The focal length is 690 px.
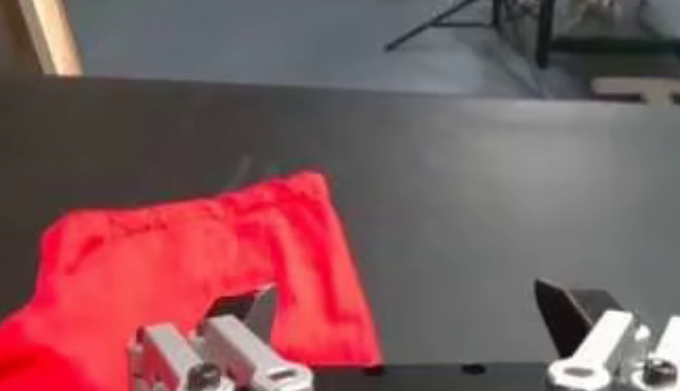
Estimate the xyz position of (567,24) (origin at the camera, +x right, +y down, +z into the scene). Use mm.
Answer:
(818, -613, 2397)

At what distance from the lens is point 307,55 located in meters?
2.374

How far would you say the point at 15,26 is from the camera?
1165 mm

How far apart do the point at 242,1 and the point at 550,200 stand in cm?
263.2

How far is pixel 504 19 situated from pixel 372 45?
493 millimetres

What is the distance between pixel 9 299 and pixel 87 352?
6.6 centimetres

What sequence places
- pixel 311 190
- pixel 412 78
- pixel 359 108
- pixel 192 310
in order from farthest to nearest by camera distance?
pixel 412 78 → pixel 359 108 → pixel 311 190 → pixel 192 310

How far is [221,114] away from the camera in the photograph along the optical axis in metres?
0.452

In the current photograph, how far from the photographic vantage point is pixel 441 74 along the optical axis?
7.252 ft

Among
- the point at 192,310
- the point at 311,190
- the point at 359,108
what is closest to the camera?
the point at 192,310

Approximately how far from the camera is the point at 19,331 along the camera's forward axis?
292 mm

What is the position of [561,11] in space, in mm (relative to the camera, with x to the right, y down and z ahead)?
(809, -669, 2435)

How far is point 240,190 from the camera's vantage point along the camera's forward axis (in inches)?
14.99

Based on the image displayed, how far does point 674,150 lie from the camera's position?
39.9 centimetres

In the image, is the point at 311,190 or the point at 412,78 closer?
the point at 311,190

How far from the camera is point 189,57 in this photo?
2424mm

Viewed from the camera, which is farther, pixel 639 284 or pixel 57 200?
pixel 57 200

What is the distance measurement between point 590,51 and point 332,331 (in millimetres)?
2226

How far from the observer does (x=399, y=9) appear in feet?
8.735

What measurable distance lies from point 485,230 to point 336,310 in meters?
0.096

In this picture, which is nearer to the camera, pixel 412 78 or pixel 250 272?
pixel 250 272

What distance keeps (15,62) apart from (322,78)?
1164 millimetres

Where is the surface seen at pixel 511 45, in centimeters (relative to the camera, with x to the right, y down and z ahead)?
(59.9, -52.4, 235.3)
